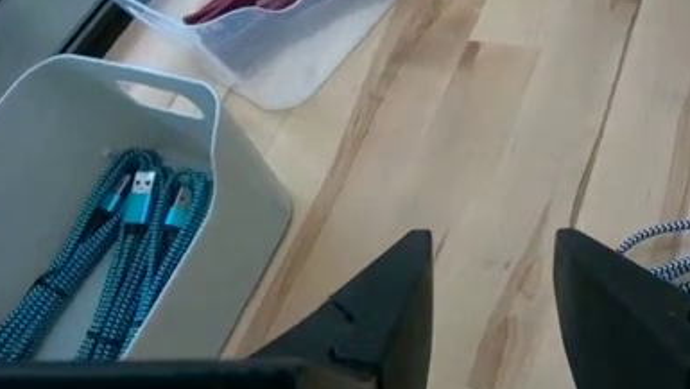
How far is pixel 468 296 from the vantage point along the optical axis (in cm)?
25.0

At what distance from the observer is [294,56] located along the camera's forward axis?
1.194 feet

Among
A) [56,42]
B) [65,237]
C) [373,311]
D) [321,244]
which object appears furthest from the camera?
[56,42]

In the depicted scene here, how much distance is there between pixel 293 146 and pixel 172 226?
7.4 cm

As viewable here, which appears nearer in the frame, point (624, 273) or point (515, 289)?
point (624, 273)

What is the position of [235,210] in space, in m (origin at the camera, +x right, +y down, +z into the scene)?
(-0.046, 0.006, 0.265)

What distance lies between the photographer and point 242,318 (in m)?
0.29

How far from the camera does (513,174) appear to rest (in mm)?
268

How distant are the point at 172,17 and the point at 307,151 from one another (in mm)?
187

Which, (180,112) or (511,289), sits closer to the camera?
(511,289)

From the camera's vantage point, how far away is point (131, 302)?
1.010 ft

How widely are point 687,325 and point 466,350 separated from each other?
18.3cm

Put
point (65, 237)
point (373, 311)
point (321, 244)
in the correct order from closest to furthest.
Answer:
point (373, 311)
point (321, 244)
point (65, 237)

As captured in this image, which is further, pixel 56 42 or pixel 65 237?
pixel 56 42

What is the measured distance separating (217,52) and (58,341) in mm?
167

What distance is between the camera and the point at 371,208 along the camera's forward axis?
0.957 feet

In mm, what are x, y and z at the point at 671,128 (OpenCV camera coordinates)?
(149, -30, 244)

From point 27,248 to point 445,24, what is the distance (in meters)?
0.26

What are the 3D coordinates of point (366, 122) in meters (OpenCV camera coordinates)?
(0.013, -0.040, 0.320)

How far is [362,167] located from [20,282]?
7.50 inches

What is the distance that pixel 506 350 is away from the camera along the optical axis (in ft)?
0.76

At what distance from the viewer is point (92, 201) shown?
0.35 meters

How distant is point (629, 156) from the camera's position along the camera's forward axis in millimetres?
247
